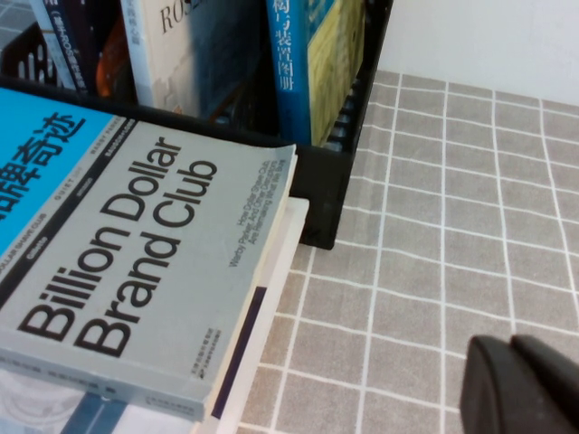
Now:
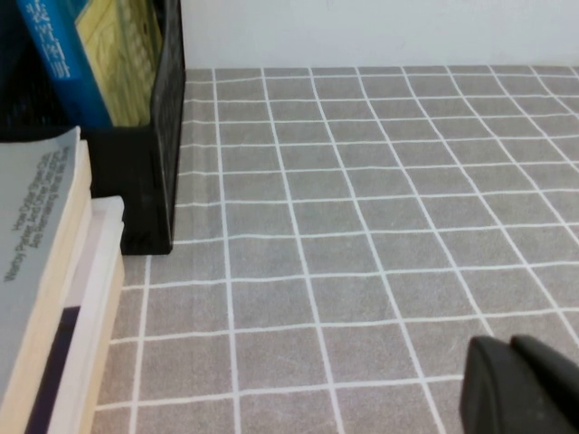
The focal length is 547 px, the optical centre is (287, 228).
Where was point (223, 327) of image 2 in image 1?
[362, 328]
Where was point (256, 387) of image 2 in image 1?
[380, 387]
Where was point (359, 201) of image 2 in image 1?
[508, 243]
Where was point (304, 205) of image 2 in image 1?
[455, 234]
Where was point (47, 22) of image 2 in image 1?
[288, 46]
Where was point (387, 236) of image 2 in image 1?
[527, 285]
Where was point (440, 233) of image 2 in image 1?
[576, 296]
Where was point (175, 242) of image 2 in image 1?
[337, 241]
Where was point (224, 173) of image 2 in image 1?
[390, 184]
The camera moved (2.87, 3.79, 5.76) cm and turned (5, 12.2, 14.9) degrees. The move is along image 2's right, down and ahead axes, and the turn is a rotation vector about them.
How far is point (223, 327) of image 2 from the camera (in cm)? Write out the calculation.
Same point in image 1: (362, 328)
Lens distortion: small
Without the rotation = (362, 328) rotated by (-5, -12.2, -14.9) degrees = (276, 369)
Parallax in x = 276 - 223 = 53 px
Pixels from centre = 276 - 287 = -11 px
Depth = (focal length × move right - pixels from centre × move ahead) / parallax = (547 × 2.87 - (-11) × 5.76) / 53 = (1569.89 - (-63.36)) / 53 = 1633.25 / 53 = 30.8 cm
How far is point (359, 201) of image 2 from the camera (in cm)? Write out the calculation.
Same point in image 1: (508, 243)
Lens distortion: small
Without the rotation = (508, 243) rotated by (-5, -12.2, -14.9) degrees = (386, 249)
Parallax in y = 249 - 201 = 48 px
Pixels from centre = 249 - 228 = 21 px
Depth = (focal length × move down - pixels from centre × move ahead) / parallax = (547 × 3.79 - 21 × 5.76) / 48 = (2073.13 - 120.96) / 48 = 1952.17 / 48 = 40.7 cm
